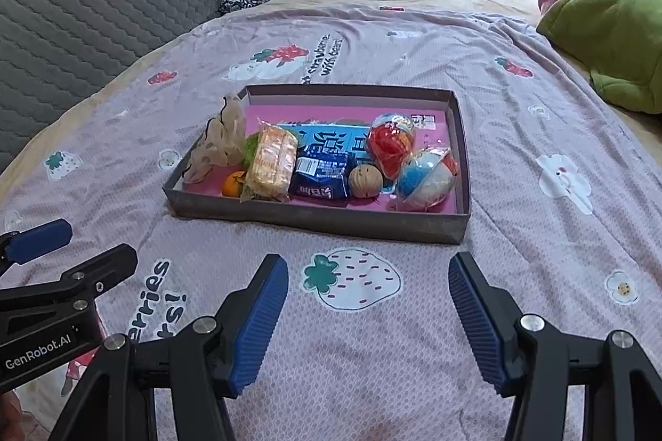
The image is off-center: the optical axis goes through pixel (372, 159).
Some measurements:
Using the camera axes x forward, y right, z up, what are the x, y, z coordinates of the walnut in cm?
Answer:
(29.8, -0.4, -0.7)
